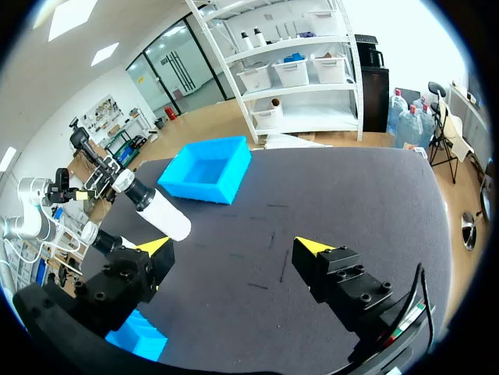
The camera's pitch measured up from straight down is 44°.
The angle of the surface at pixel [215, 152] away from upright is 7°.
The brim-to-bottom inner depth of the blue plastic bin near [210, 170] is 67 mm.
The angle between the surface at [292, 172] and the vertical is 90°.
